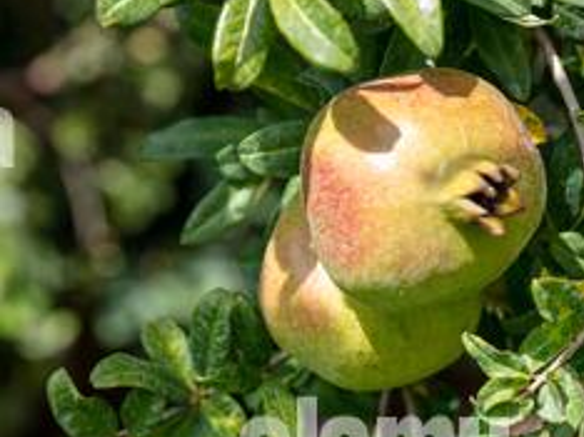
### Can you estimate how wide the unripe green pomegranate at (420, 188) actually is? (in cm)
7.7 cm

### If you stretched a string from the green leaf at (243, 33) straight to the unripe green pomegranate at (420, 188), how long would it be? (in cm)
7.7 cm

